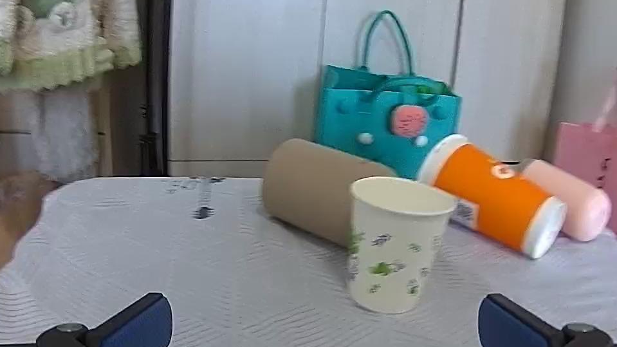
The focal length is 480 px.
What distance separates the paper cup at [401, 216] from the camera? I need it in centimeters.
~29.2 centimeters.
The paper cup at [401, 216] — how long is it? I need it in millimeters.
~96 millimeters.
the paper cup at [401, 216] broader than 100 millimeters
No.
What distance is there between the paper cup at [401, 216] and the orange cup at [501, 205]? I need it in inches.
~6.8 inches.
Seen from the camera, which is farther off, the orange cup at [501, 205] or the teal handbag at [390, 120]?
The teal handbag.
